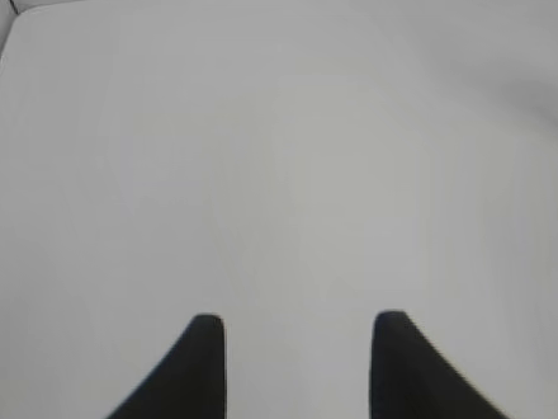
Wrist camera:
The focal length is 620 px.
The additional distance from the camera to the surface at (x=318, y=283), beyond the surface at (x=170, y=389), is 12.9 in.
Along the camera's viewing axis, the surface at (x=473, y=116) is 20.0 in out.
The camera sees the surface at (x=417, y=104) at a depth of 20.6 in.
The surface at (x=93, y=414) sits 14.8 in from the camera.
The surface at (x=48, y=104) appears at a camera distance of 22.9 in.
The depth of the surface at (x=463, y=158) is 18.8 in.
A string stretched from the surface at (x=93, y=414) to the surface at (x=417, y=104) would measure 13.4 in.
